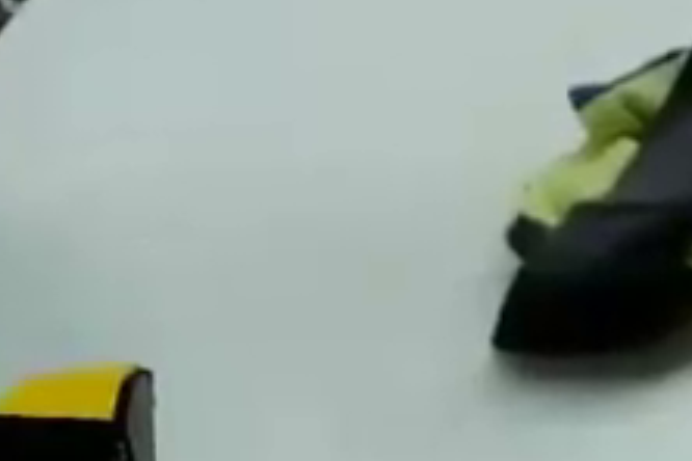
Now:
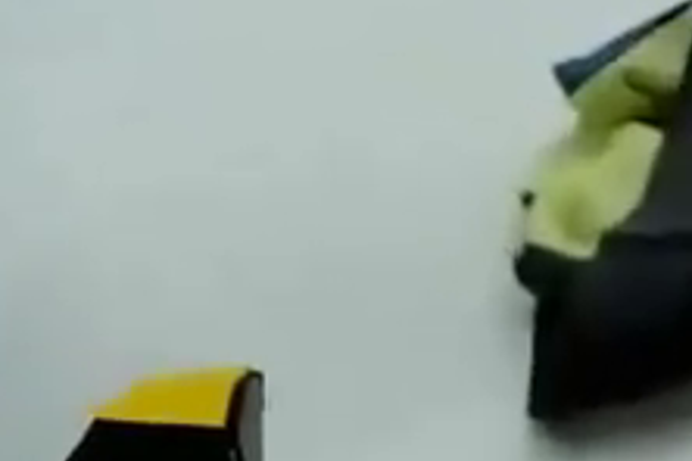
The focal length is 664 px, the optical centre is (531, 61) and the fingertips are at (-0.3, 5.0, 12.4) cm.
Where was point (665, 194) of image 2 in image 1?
[628, 184]
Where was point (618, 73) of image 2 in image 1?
[619, 96]
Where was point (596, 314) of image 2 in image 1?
[549, 270]
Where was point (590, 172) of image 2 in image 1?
[583, 171]
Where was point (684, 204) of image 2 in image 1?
[639, 189]
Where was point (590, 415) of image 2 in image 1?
[545, 360]
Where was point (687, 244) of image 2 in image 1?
[626, 212]
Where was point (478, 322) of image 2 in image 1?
[467, 279]
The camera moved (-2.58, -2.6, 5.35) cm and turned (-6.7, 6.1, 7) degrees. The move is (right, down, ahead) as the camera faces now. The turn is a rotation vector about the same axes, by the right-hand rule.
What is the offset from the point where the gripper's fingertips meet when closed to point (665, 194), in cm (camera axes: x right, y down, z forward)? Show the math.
Same point in image 1: (628, 184)
Lens distortion: small
Corrected for the turn = (628, 184) rotated by (6.7, -6.1, -7) degrees = (565, 96)
Disparity in x = 565 − 665 = -100 px
Pixels from centre = 565 − 531 = 34 px
Depth = (focal length × move right − pixels from centre × move ahead) ÷ disparity = (664 × (-2.58) − 34 × 5.35) ÷ (-100) = (-1713.12 − 181.9) ÷ (-100) = -1895.02 ÷ (-100) = 19.0 cm
Right of the camera = (x − centre x) × depth ÷ focal length = (665 − 531) × 19.0 ÷ 664 = 3.8 cm
Down from the camera = (y − centre y) × depth ÷ focal length = (194 − 61) × 19.0 ÷ 664 = 3.8 cm
Offset = (right, down, depth) − fingertips = (3.8, 3.8, 19.0) − (-0.3, 5.0, 12.4) = (4.1, -1.2, 6.6) cm
Is that point where the fingertips would close? no
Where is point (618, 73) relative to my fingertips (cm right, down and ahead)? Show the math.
Same point in image 1: (619, 96)
Lens distortion: small
Corrected for the turn = (619, 96) rotated by (6.7, -6.1, -7) degrees = (547, 12)
Disparity in x = 547 − 618 = -71 px
Pixels from centre = 547 − 531 = 16 px
Depth = (focal length × move right − pixels from centre × move ahead) ÷ disparity = (664 × (-2.58) − 16 × 5.35) ÷ (-71) = (-1713.12 − 85.6) ÷ (-71) = -1798.72 ÷ (-71) = 25.3 cm
Right of the camera = (x − centre x) × depth ÷ focal length = (618 − 531) × 25.3 ÷ 664 = 3.3 cm
Down from the camera = (y − centre y) × depth ÷ focal length = (73 − 61) × 25.3 ÷ 664 = 0.5 cm
Offset = (right, down, depth) − fingertips = (3.3, 0.5, 25.3) − (-0.3, 5.0, 12.4) = (3.6, -4.5, 12.9) cm
Is that point where the fingertips would close? no
